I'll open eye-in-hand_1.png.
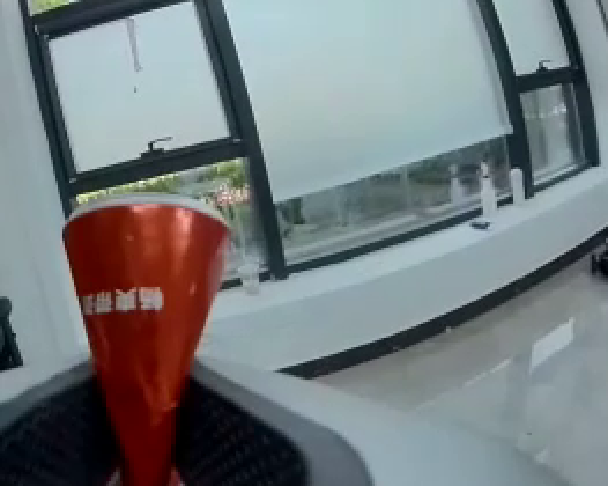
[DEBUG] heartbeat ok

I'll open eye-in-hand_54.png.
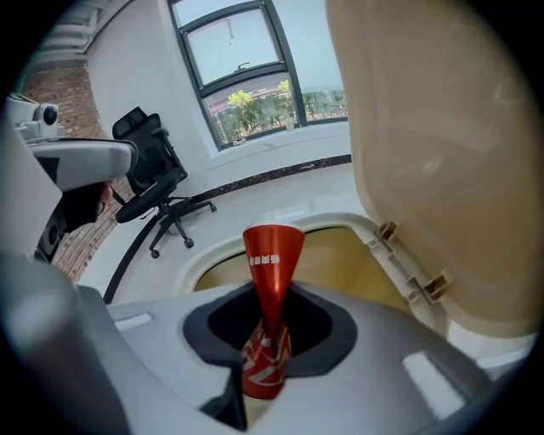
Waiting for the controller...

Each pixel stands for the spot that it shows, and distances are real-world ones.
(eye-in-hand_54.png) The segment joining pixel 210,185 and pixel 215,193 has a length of 0.1 meters.
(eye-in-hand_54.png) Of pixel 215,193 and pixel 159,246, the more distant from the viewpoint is pixel 215,193.
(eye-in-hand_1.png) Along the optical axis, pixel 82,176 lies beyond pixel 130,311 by 1.3 meters.
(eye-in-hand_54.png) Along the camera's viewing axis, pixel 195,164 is 1.1 meters out.
